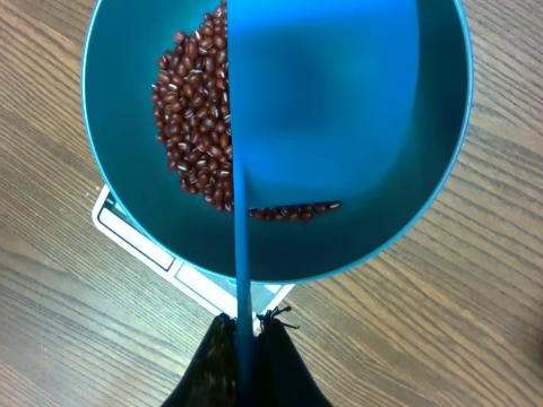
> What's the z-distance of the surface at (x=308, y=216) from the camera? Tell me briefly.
Around 0.213 metres.
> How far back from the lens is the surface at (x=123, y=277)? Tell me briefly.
Roughly 0.296 metres from the viewpoint.
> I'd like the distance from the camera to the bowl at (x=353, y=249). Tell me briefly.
I'd say 0.172 metres.
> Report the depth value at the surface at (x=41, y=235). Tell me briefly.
The surface at (x=41, y=235) sits about 0.298 metres away.
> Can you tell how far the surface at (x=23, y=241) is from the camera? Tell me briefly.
The surface at (x=23, y=241) sits about 0.301 metres away.
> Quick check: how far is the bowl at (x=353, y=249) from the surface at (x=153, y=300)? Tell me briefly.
Just about 0.193 metres.
